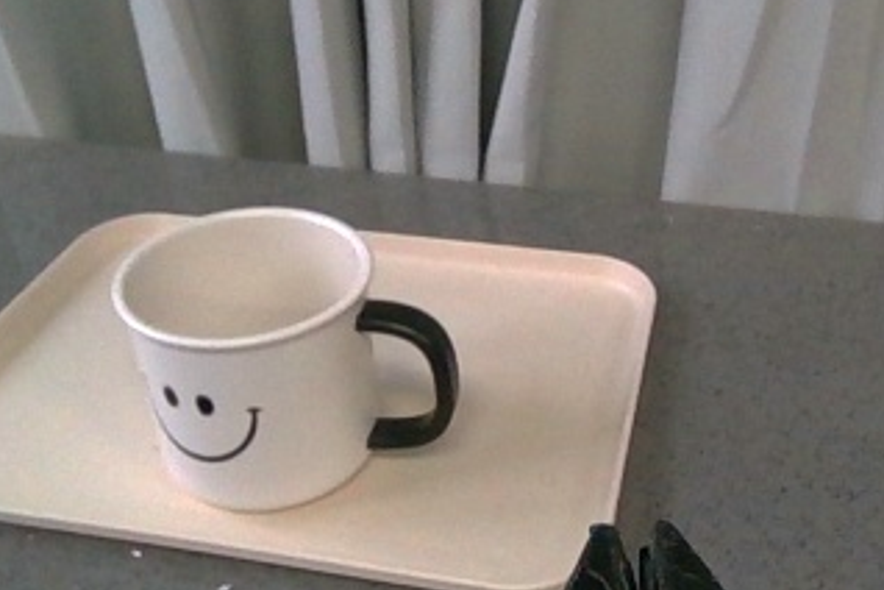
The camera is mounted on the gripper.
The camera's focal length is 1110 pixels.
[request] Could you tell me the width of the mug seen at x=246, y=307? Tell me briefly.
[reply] I'd estimate 0.097 metres.
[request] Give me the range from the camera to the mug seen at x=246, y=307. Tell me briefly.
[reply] I'd say 0.442 metres.
